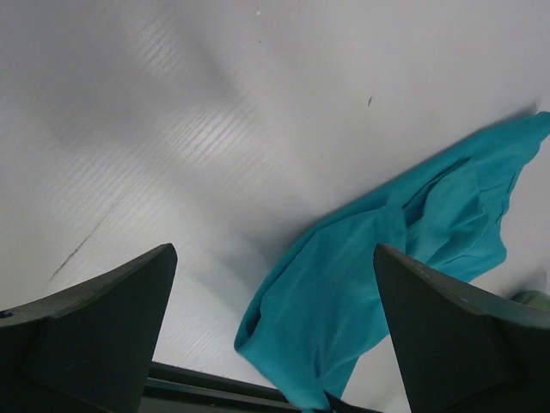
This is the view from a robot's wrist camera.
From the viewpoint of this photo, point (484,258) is 41.5 cm away.
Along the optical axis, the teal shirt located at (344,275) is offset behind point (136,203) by 10.9 cm.
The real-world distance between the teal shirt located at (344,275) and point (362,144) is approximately 12.3 cm.
